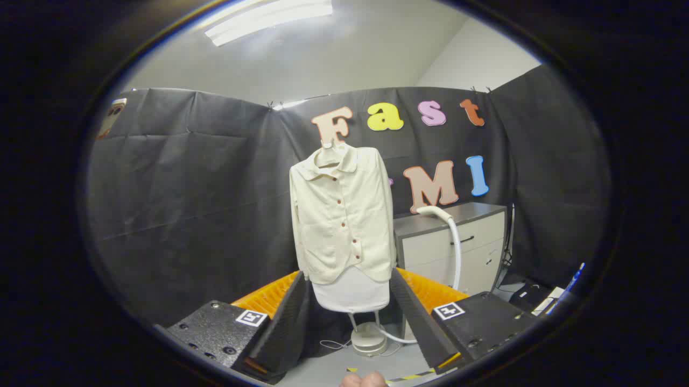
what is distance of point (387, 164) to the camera 1044mm
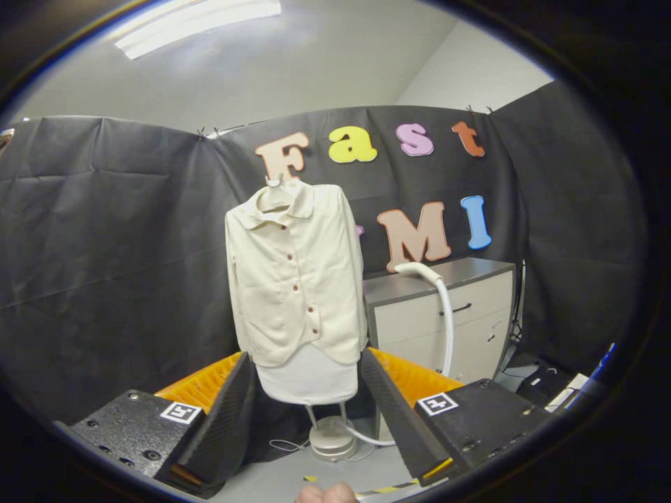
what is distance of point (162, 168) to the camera 672mm
